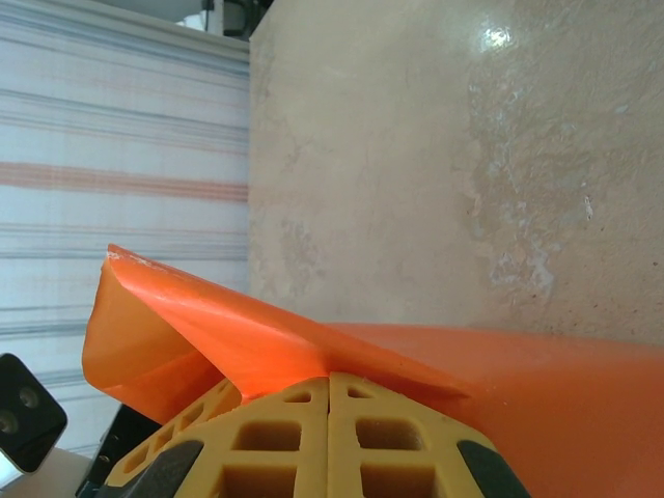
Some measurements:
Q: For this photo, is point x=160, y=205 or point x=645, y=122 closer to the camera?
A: Point x=645, y=122
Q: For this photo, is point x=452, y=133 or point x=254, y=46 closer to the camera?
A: Point x=452, y=133
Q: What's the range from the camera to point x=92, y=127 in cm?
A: 62.3cm
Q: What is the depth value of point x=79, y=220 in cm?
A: 61.3cm
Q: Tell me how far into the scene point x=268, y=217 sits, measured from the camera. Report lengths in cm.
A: 60.8cm
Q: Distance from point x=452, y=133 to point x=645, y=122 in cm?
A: 11.9cm
